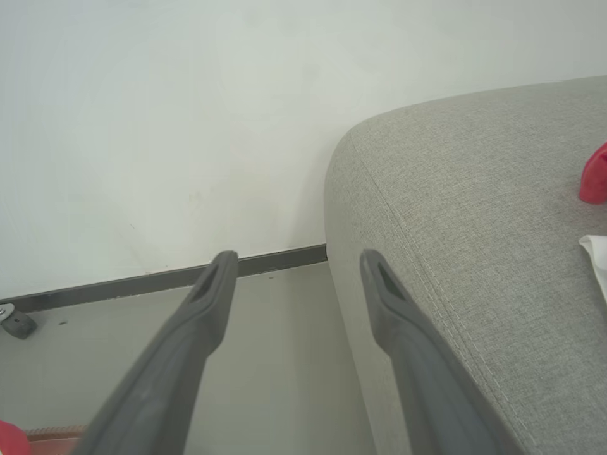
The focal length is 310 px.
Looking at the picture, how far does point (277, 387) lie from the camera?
477mm

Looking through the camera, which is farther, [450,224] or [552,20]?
[552,20]

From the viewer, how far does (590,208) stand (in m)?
0.184

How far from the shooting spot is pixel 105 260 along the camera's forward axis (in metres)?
0.622

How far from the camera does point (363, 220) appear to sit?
0.951ft

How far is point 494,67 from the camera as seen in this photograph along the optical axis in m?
0.460

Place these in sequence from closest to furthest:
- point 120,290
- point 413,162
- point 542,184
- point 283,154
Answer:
point 542,184, point 413,162, point 283,154, point 120,290

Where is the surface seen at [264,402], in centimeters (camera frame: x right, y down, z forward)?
(-6.1, 27.5, 46.0)

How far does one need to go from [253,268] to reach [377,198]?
43.6 centimetres

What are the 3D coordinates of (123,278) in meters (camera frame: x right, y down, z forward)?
(-0.387, 0.109, 0.656)

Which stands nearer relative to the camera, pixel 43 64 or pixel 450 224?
pixel 450 224

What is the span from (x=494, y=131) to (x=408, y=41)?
229 mm

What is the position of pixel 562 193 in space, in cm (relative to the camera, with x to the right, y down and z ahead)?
(17.6, -2.4, 20.1)

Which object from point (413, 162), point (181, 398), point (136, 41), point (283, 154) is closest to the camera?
point (181, 398)

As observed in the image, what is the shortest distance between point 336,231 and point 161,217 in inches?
14.07

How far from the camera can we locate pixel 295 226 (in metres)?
0.613

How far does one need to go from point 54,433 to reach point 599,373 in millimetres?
485

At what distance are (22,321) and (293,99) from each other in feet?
2.297

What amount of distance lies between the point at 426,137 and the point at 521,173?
0.349 feet

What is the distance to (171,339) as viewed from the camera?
2.79 inches

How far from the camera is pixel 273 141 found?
0.507m

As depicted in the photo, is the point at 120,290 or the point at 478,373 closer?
the point at 478,373

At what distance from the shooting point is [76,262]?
24.36 inches
